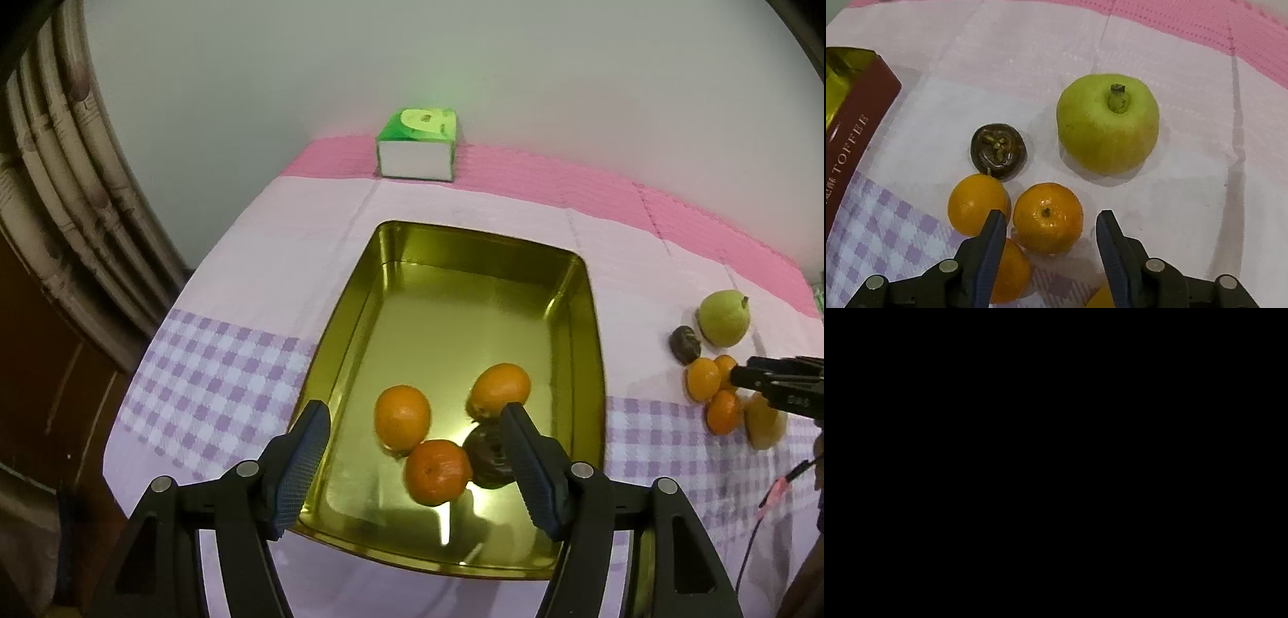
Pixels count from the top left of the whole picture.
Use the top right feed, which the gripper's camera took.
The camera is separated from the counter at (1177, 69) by 20.6 cm.
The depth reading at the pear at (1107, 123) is 12.6 cm.
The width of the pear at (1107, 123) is 5.8 cm.
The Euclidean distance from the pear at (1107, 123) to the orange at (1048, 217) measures 5.8 cm.
